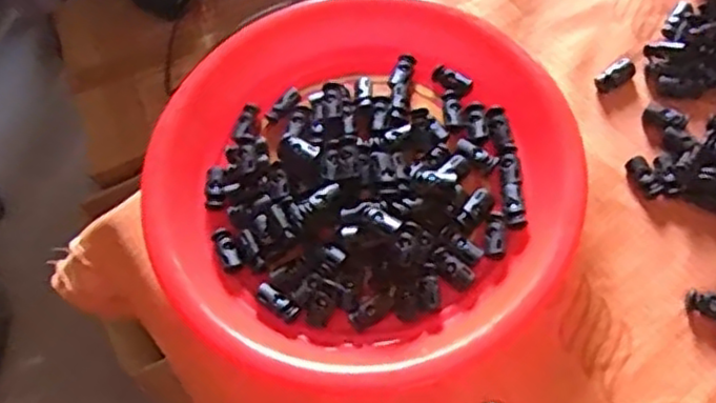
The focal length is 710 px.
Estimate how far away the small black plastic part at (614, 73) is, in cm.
47.5
